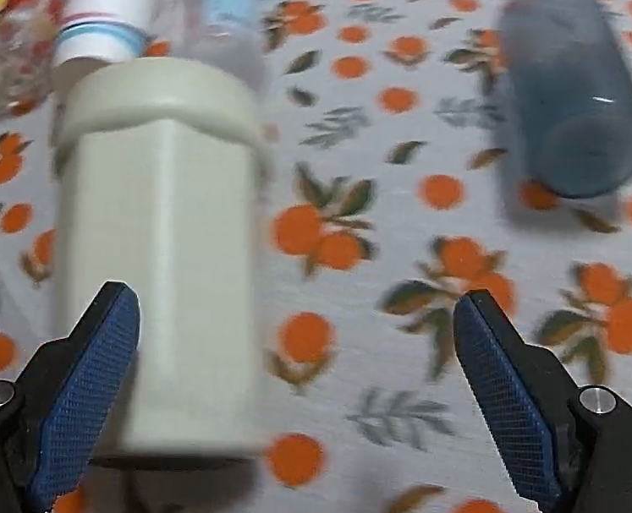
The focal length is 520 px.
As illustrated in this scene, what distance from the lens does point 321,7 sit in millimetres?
337

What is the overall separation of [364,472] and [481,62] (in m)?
0.239

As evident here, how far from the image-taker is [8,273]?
0.774 feet

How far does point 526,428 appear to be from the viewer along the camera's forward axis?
0.277 feet

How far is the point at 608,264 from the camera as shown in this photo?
21.0 cm

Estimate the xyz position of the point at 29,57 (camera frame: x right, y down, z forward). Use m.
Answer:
(-0.189, -0.124, 0.286)

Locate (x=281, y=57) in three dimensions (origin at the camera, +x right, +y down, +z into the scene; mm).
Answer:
(-22, -124, 309)

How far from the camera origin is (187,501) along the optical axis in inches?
6.94

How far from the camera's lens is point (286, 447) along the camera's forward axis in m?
0.186

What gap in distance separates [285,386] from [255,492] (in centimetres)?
4.4

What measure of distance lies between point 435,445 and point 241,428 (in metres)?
0.075

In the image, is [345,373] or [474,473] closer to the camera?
[474,473]

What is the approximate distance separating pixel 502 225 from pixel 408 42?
14.5 centimetres

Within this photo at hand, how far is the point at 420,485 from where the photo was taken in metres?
0.174

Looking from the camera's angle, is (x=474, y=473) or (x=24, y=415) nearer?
(x=24, y=415)

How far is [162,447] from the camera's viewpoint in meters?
0.138

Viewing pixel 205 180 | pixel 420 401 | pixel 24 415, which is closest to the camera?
pixel 24 415

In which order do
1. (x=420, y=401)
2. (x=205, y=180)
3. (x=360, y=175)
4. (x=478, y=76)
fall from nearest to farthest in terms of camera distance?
(x=205, y=180)
(x=420, y=401)
(x=360, y=175)
(x=478, y=76)

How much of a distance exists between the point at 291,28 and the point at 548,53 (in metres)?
0.181

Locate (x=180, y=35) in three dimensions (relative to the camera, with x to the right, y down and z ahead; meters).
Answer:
(-0.074, -0.119, 0.258)

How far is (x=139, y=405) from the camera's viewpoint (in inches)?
5.43

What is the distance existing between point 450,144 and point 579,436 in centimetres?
20.1

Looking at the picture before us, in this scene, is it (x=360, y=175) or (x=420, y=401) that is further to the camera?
(x=360, y=175)
